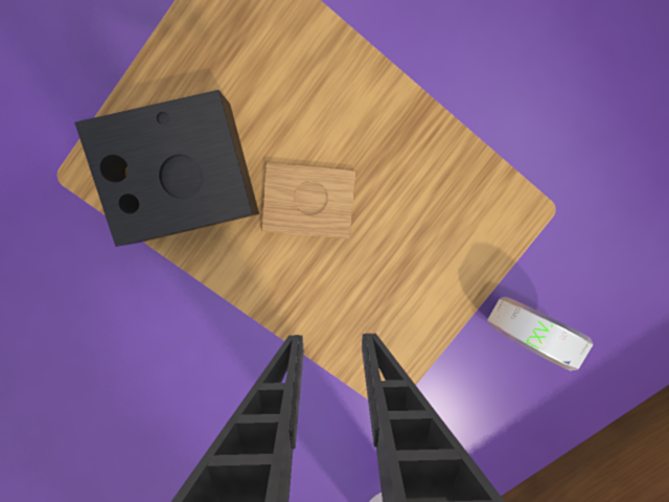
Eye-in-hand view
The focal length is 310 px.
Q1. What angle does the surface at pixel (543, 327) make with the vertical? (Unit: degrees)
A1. 54 deg

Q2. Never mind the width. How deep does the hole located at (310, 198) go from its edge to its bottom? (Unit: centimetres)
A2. 0.4 cm

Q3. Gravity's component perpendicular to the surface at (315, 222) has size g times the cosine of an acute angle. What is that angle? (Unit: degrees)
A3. 0 deg

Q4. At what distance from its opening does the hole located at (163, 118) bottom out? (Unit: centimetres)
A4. 0.4 cm

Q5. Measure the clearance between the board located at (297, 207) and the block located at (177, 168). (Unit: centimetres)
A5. 0.5 cm

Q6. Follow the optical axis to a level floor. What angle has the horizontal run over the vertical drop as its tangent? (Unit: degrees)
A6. 7 deg

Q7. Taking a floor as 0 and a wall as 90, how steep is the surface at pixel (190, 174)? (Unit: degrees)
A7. 0 deg

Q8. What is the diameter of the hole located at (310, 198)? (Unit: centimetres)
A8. 3.5 cm

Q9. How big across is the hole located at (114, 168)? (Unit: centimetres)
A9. 2.5 cm

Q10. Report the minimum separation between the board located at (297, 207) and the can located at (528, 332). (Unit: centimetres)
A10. 16.7 cm

